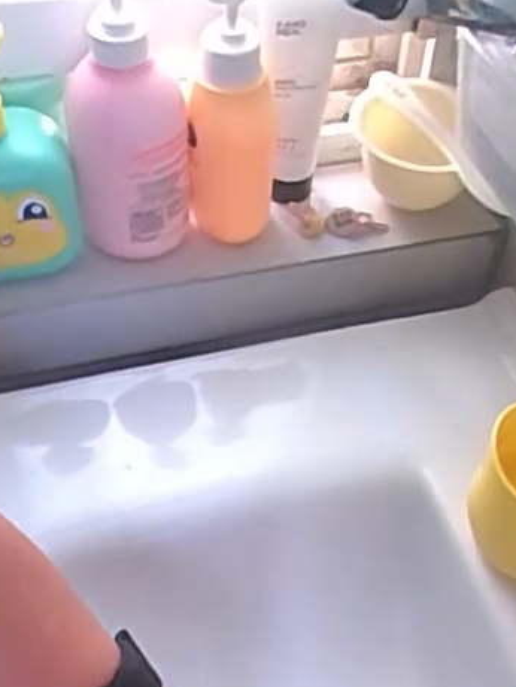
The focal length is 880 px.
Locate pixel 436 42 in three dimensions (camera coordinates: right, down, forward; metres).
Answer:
(0.135, -0.225, 0.701)

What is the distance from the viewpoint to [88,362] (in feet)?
2.13

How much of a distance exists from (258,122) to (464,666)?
384 mm

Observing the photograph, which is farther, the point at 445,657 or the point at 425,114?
the point at 425,114

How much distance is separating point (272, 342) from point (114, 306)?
12.3cm

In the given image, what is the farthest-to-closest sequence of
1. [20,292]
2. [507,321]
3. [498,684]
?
[507,321] → [20,292] → [498,684]

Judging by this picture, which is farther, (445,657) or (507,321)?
(507,321)

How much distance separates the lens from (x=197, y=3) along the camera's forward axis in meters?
0.57

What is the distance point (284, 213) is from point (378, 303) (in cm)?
10.0

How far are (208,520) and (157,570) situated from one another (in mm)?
48

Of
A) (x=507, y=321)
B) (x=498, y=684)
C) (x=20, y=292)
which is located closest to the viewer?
(x=498, y=684)

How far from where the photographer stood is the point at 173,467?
796mm

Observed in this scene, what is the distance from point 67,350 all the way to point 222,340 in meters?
0.12

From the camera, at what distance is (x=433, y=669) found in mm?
569

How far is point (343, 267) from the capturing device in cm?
68.6

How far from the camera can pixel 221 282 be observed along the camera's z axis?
658 millimetres

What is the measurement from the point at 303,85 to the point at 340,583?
0.35 m

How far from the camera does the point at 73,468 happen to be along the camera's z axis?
0.80 m

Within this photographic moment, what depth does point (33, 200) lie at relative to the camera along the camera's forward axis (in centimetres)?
57.9

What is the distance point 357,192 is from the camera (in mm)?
713

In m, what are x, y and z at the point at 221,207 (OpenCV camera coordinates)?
(-0.027, -0.098, 0.670)

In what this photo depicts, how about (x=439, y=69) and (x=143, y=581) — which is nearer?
(x=143, y=581)

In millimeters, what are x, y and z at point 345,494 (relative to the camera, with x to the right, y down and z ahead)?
(58, 101, 579)
